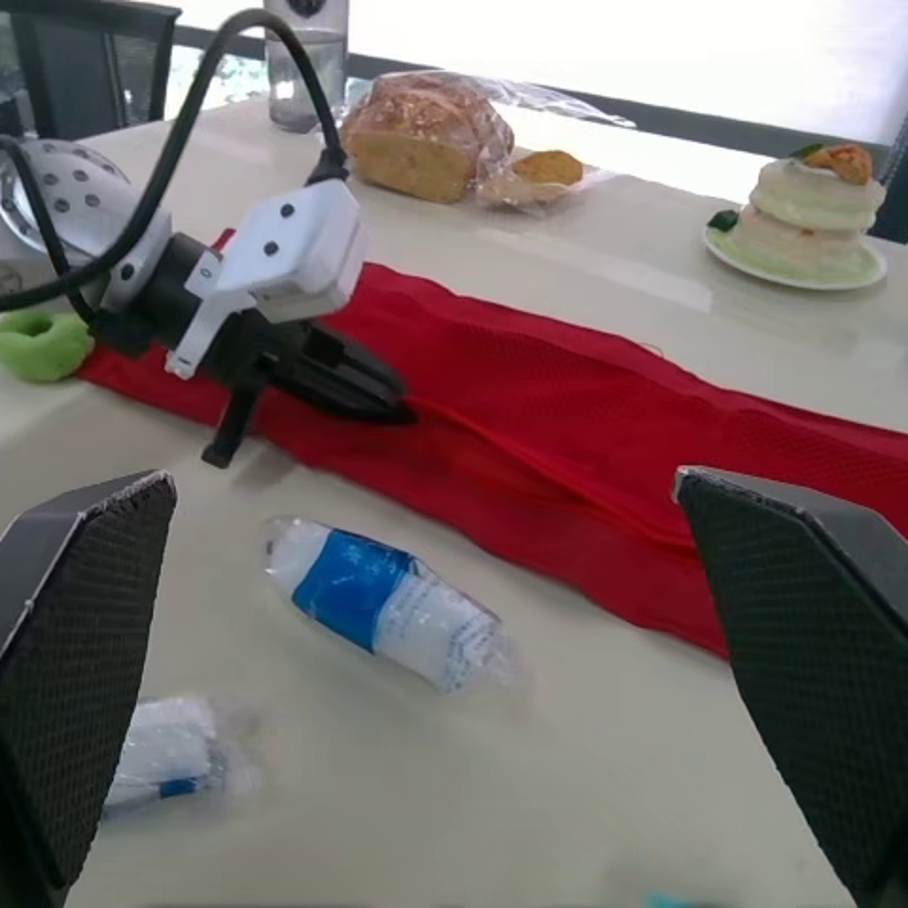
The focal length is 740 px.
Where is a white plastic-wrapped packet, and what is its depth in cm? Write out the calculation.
Pixel: (369, 591)
Opposite edges: (268, 538), (513, 669)
Span in the image = sqrt((513 - 268)**2 + (669 - 538)**2) = 278 px
Physical span ~ 10.5 cm
Depth = focal length * physical span / span in the image = 740 * 10.5 / 278 = 27.9 cm
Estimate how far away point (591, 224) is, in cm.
59.6
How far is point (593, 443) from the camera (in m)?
0.35
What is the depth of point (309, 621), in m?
0.28
